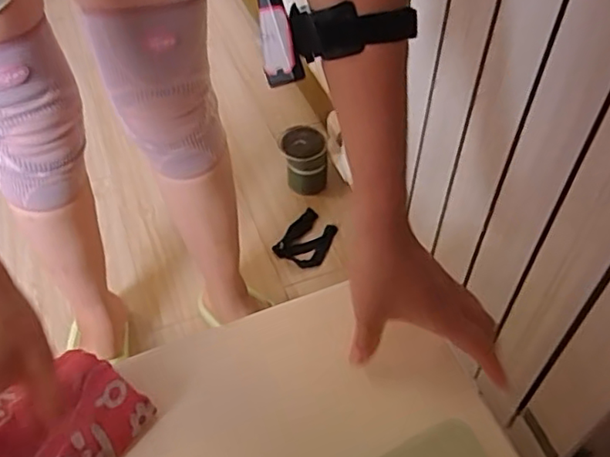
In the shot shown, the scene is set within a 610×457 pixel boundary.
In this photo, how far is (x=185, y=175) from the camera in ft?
2.415

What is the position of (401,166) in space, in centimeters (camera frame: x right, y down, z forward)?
(7.2, -4.6, 44.6)

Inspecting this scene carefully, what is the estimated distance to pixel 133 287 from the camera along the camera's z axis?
3.502 ft

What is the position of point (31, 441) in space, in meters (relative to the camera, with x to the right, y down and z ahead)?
(-0.206, 0.160, 0.455)

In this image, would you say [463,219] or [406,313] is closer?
[406,313]

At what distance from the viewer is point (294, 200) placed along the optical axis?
3.850 ft

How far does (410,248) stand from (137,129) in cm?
35.9

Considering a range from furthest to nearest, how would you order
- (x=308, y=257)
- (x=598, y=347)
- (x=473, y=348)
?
1. (x=308, y=257)
2. (x=598, y=347)
3. (x=473, y=348)

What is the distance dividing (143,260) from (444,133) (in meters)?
0.654

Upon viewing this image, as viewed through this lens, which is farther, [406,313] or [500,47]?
[500,47]

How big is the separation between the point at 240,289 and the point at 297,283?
134mm

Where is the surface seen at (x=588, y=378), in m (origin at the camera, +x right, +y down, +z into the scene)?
(0.262, 0.138, 0.566)

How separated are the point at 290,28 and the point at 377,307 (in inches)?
8.67

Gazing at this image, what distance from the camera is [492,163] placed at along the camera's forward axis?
0.616 meters

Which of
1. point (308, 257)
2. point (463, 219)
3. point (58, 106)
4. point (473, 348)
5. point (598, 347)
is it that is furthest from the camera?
point (308, 257)

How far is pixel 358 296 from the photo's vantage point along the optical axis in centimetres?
46.8

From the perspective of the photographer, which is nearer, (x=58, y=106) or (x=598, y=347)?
(x=598, y=347)

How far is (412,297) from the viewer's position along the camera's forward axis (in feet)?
1.524

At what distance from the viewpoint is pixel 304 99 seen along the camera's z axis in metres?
1.355

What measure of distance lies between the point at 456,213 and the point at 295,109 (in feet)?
2.054

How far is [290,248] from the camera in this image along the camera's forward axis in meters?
1.099

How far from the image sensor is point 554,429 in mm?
663

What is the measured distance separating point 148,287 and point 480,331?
727 millimetres
